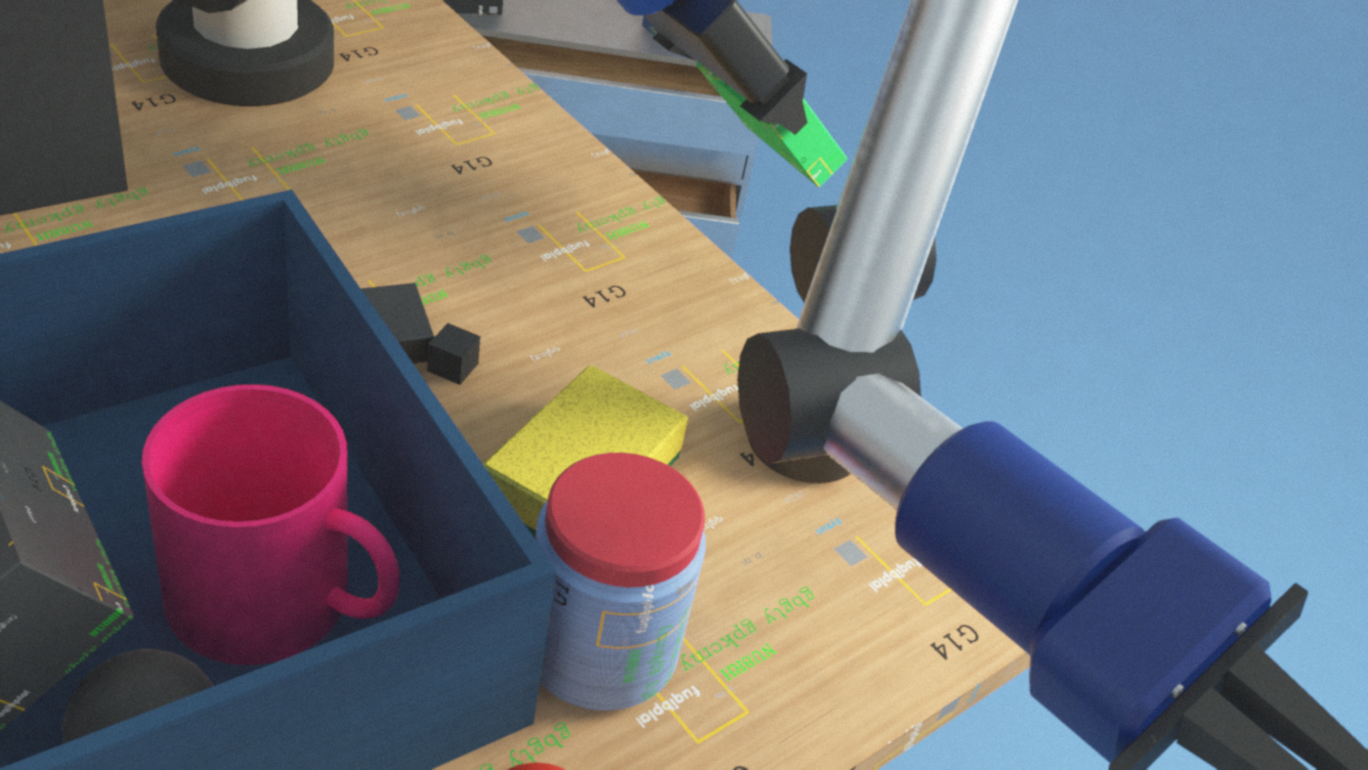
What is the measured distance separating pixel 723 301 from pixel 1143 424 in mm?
1577

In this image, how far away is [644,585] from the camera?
657 mm

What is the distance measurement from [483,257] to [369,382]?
9.27 inches

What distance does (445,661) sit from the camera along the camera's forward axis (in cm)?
62.8

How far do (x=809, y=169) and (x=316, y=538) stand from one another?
1.337 ft

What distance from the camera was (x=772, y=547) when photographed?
0.820 metres

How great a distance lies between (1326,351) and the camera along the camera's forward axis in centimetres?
259.4

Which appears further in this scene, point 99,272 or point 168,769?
point 99,272

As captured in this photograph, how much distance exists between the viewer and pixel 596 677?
69.8 cm

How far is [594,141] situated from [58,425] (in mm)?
455

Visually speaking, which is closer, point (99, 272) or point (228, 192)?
point (99, 272)

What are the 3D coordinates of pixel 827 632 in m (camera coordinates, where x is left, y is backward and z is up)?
(-0.078, -0.782, -0.135)

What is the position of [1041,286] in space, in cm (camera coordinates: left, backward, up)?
(-64.7, -260.3, 17.8)

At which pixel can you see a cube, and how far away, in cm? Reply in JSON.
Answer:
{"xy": [453, 354], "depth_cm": 86.2}

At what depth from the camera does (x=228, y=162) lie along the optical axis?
39.45 inches

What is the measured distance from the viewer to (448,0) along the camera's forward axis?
6.613 feet

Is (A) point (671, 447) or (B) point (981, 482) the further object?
(A) point (671, 447)

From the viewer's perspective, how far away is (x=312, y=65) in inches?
41.74
